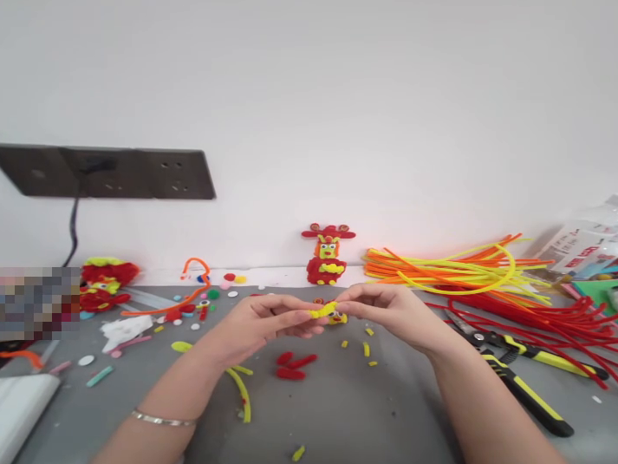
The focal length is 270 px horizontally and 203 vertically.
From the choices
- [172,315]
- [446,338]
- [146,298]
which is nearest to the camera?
[446,338]

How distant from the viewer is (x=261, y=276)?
48.0 cm

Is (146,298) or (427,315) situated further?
(146,298)

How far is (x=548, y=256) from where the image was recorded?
452mm

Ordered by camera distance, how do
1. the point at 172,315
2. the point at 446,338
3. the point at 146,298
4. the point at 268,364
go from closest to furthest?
the point at 446,338, the point at 268,364, the point at 172,315, the point at 146,298

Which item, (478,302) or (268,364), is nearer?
(268,364)

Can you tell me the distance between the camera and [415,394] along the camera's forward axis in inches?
10.38

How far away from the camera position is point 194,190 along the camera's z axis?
0.40 metres

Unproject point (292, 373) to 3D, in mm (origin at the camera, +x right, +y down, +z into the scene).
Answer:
(-20, 218, 285)

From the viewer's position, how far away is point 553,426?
0.22 m

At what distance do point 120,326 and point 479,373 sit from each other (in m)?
0.42

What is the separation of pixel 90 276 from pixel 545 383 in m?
0.65

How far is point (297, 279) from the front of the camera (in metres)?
0.47

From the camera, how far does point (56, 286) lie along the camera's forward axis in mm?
447

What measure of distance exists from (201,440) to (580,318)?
549 mm

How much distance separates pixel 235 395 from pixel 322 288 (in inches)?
9.09

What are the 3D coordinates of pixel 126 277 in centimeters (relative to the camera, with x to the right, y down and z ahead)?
(-29.6, 10.0, 44.1)

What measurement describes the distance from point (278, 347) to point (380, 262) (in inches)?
10.18

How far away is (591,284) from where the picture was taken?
450 millimetres

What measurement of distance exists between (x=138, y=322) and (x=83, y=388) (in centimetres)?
10.2

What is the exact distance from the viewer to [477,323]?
353 mm

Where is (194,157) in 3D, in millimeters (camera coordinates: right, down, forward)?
(-143, -120, 371)
